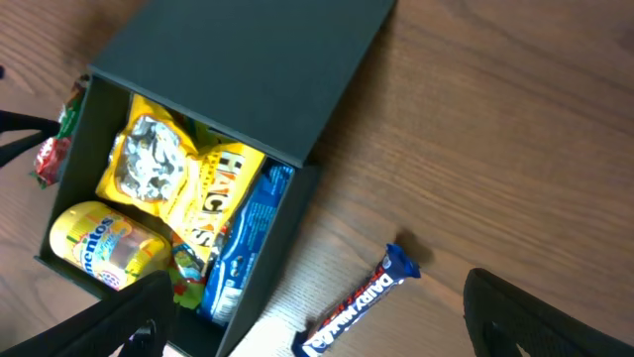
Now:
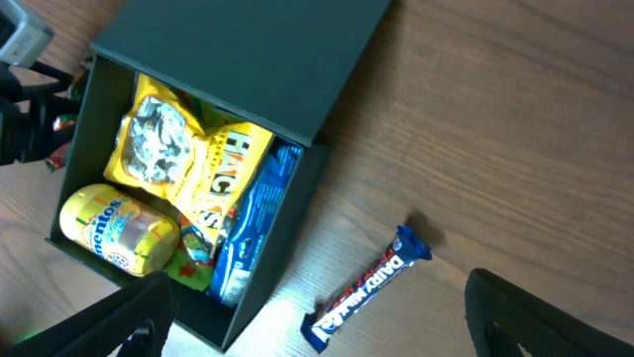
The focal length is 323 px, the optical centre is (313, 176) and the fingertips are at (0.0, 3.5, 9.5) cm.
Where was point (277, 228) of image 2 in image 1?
[269, 246]
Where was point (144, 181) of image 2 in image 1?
[136, 199]
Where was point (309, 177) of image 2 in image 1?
[300, 196]
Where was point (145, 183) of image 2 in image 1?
[137, 201]
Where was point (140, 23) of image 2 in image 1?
[136, 45]
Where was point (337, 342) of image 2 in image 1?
out of view
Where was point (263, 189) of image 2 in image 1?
[254, 208]
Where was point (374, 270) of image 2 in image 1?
[364, 288]
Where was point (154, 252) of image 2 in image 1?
[144, 270]
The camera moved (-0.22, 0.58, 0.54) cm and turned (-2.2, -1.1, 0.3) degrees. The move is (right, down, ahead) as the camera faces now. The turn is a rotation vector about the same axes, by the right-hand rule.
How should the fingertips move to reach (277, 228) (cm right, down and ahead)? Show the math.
Match in image 1: (269, 246)
Lens distortion: small
Corrected for the turn = (269, 246) rotated by (2.2, 1.1, -0.3) degrees = (276, 233)
Parallax in y = 233 − 228 = 5 px, too small to triangulate
Depth ≈ 24.1 cm
Right of the camera = (x − centre x) × depth / focal length = (277 − 313) × 24.1 / 323 = -2.7 cm
Down from the camera = (y − centre y) × depth / focal length = (228 − 176) × 24.1 / 323 = 3.9 cm
Offset = (right, down, depth) − fingertips = (-2.7, 3.9, 24.1) − (0.0, 3.5, 9.5) = (-2.7, 0.4, 14.6) cm
If I closed now, would that point be between the fingertips? no
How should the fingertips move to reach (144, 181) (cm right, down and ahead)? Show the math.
Match in image 1: (136, 199)
Lens distortion: small
Corrected for the turn = (136, 199) rotated by (2.2, 1.1, -0.3) degrees = (144, 187)
Parallax in y = 187 − 181 = 6 px, too small to triangulate
Depth ≈ 29.2 cm
Right of the camera ≈ -15.5 cm
Down from the camera ≈ 0.5 cm
Offset = (right, down, depth) − fingertips = (-15.5, 0.5, 29.2) − (0.0, 3.5, 9.5) = (-15.5, -3.0, 19.7) cm
If I closed now, would that point be between the fingertips? no
